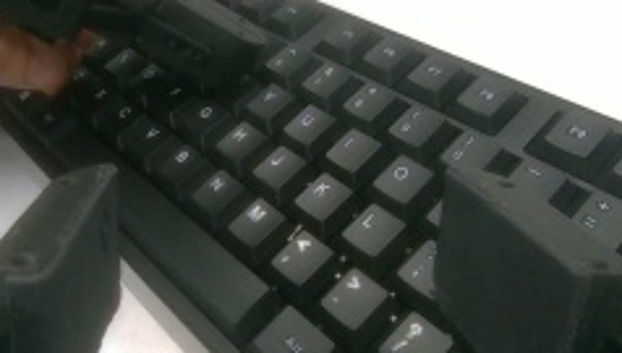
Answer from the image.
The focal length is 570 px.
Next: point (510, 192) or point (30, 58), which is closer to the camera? point (510, 192)
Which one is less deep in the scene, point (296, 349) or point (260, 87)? point (296, 349)
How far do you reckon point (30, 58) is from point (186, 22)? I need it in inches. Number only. 2.1
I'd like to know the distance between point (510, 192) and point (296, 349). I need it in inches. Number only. 3.1
